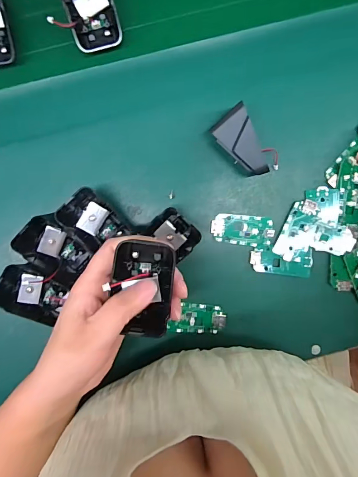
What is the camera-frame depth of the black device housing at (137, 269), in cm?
25.6
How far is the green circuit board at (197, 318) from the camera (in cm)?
36.4
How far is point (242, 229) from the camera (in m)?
0.356
